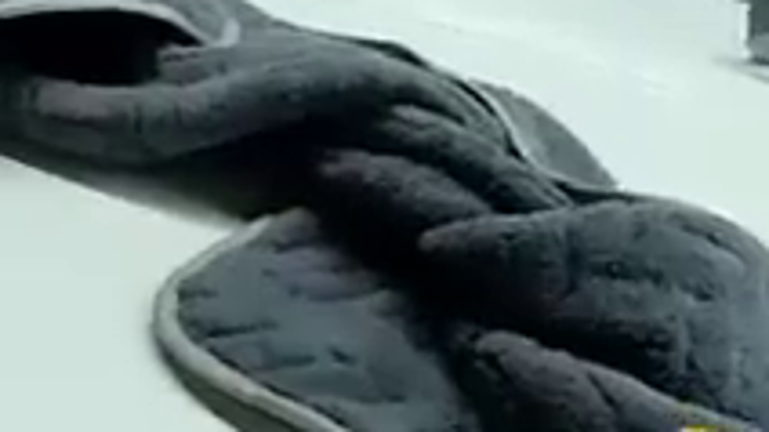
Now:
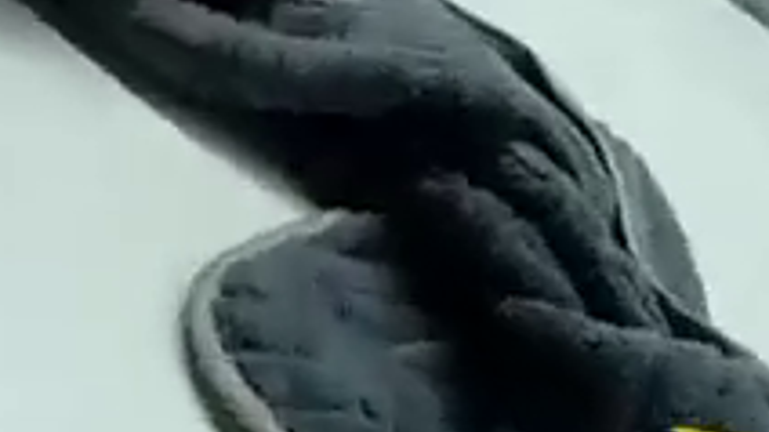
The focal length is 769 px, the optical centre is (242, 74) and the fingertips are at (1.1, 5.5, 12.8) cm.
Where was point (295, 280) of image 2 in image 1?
[244, 277]
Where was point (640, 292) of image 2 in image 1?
[541, 185]
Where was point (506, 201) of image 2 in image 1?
[402, 157]
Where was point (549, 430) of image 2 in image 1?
[502, 320]
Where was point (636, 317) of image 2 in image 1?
[541, 203]
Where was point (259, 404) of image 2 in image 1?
[235, 375]
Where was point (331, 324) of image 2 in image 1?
[287, 301]
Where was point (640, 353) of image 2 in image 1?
[553, 231]
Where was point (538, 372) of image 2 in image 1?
[476, 281]
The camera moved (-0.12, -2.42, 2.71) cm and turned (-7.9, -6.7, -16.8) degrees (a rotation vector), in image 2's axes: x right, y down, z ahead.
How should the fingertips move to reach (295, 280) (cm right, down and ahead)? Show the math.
Match in image 1: (244, 277)
Lens distortion: small
Corrected for the turn = (244, 277) rotated by (7.9, 6.7, 16.8) degrees = (290, 174)
Shift in y = 174 - 280 = -106 px
Pixels from centre = 174 - 74 = 100 px
Depth = (focal length * move down - pixels from centre * move ahead) / shift = (769 * (-2.42) - 100 * 2.71) / (-106) = (-1860.98 - 271) / (-106) = -2131.98 / (-106) = 20.1 cm
Right of the camera = (x - centre x) * depth / focal length = (295 - 242) * 20.1 / 769 = 1.4 cm
Down from the camera = (y - centre y) * depth / focal length = (280 - 74) * 20.1 / 769 = 5.4 cm
Offset = (right, down, depth) - fingertips = (1.4, 5.4, 20.1) - (1.1, 5.5, 12.8) = (0.3, -0.1, 7.3) cm
Would the fingertips close on that exact spot? no
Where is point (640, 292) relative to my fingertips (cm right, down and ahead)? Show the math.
Match in image 1: (541, 185)
Lens distortion: too large to triangulate
Depth ~ 16.9 cm
Right of the camera ~ 10.0 cm
Down from the camera ~ 5.5 cm
Offset = (right, down, depth) - fingertips = (10.0, 5.5, 16.9) - (1.1, 5.5, 12.8) = (8.9, 0.0, 4.1) cm
Would the fingertips close on that exact spot? no
